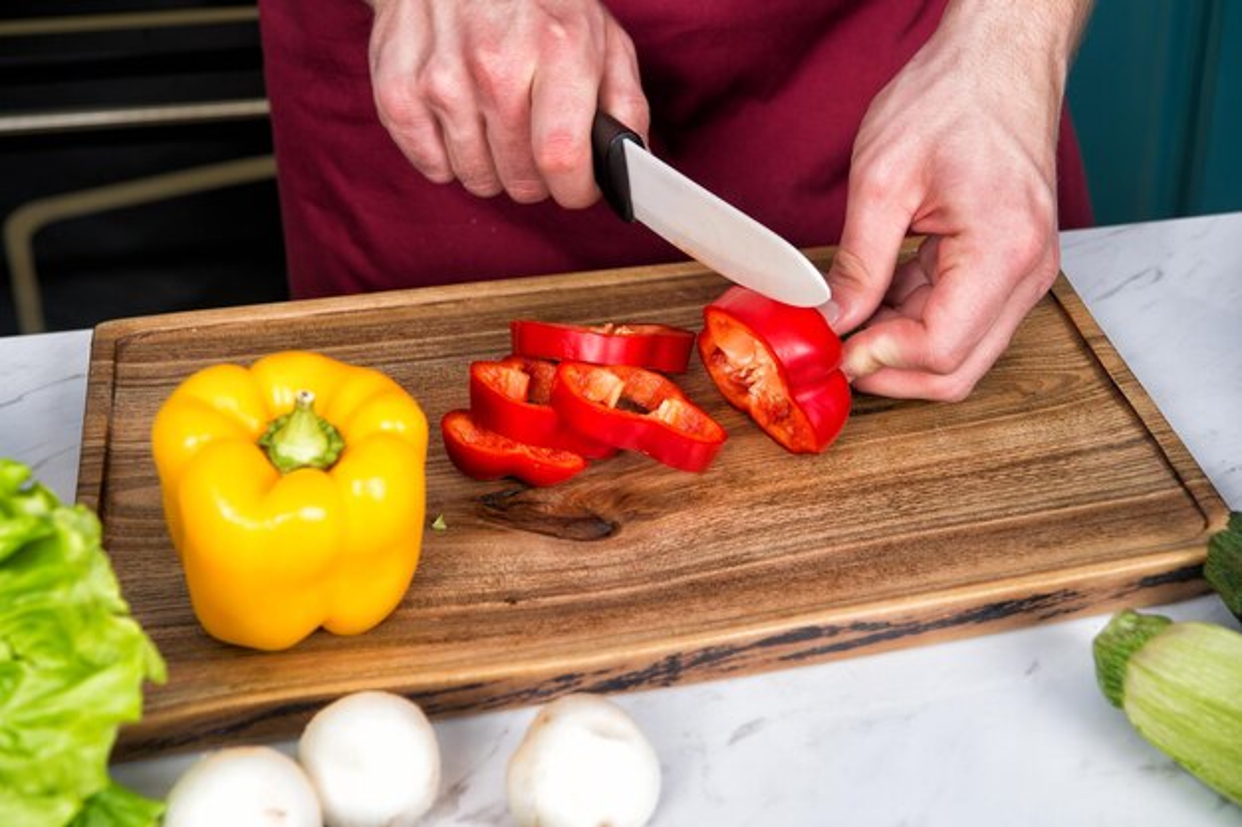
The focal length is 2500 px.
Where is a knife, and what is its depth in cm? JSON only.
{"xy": [699, 219], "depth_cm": 93.0}
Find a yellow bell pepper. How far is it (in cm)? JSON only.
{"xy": [294, 494], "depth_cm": 83.8}
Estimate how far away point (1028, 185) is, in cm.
95.2
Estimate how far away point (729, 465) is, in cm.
96.0
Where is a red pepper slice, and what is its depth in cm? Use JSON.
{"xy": [606, 344], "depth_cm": 96.9}
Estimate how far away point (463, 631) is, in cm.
88.3
